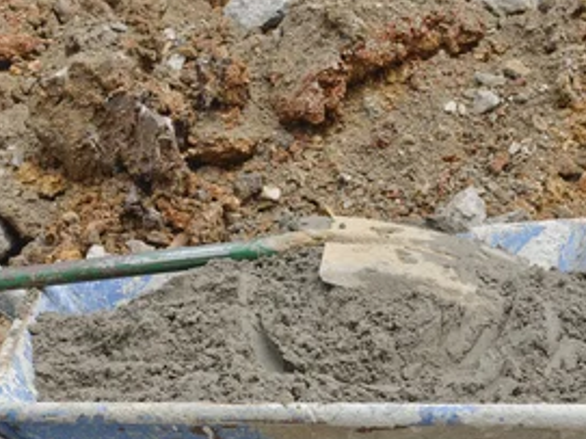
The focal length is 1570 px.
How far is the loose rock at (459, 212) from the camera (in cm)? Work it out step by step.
Edges: (435, 224), (484, 200)
Physical size ≈ 19.0 cm
Size in pixels = √((484 - 435)² + (224 - 200)²) = 55 px
Distance = focal length × physical size / size in pixels = 1570 × 19.0 / 55 = 542.4 cm
